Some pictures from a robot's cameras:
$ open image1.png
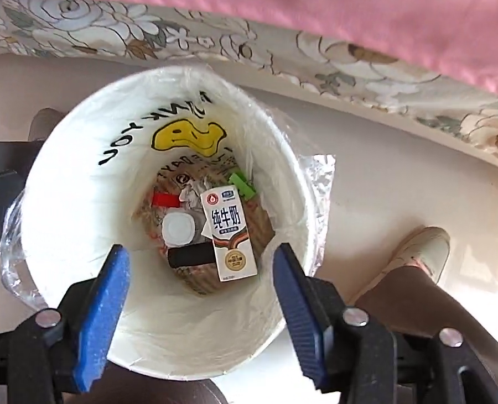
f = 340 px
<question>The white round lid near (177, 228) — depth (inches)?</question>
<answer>18.7</answer>
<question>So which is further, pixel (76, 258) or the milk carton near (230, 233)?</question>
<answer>milk carton near (230, 233)</answer>
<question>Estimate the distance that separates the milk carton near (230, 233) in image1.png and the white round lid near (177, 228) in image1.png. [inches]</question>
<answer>3.2</answer>
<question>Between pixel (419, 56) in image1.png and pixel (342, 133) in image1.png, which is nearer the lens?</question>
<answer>pixel (419, 56) in image1.png</answer>
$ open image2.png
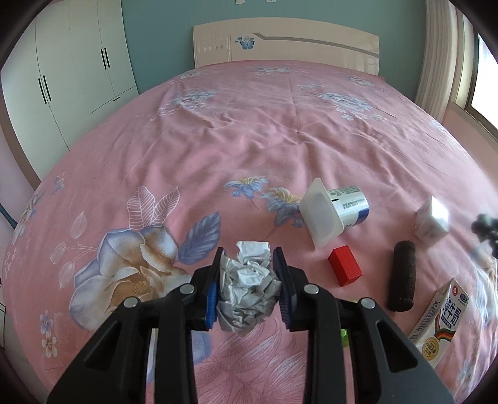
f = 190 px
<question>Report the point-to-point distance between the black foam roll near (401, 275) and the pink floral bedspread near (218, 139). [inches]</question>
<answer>15.3</answer>
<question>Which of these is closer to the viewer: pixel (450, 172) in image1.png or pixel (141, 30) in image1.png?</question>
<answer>pixel (141, 30) in image1.png</answer>
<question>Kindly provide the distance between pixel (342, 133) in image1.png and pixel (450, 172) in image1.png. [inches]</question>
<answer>8.3</answer>
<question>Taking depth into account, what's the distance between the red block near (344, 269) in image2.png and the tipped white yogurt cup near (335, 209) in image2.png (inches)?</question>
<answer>2.6</answer>
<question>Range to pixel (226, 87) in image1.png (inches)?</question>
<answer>9.7</answer>
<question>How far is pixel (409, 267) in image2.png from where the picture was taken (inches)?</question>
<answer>6.0</answer>
